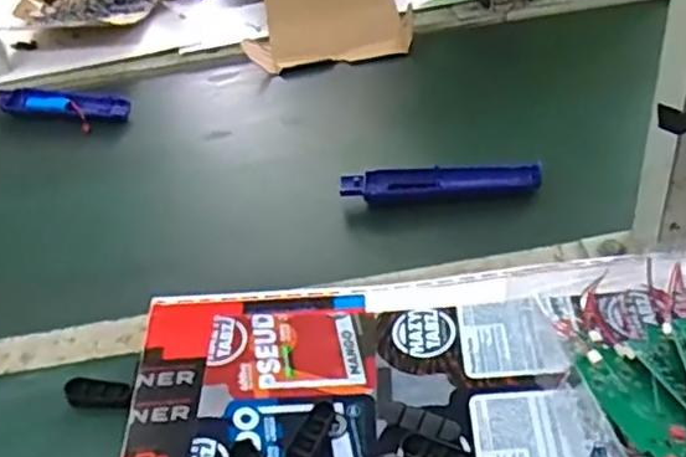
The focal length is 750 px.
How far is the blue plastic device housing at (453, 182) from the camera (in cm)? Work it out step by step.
Edges: (339, 189), (542, 180)
Physical span: about 17.9 cm
Apparent span = sqrt((542 - 339)^2 + (189 - 180)^2) = 203 px
Distance = focal length * physical span / apparent span = 750 * 17.9 / 203 = 66.1 cm
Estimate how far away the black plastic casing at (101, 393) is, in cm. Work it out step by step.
Edges: (64, 390), (131, 397)
Physical span: about 4.6 cm
Apparent span = sqrt((131 - 64)^2 + (397 - 390)^2) = 67 px
Distance = focal length * physical span / apparent span = 750 * 4.6 / 67 = 51.5 cm
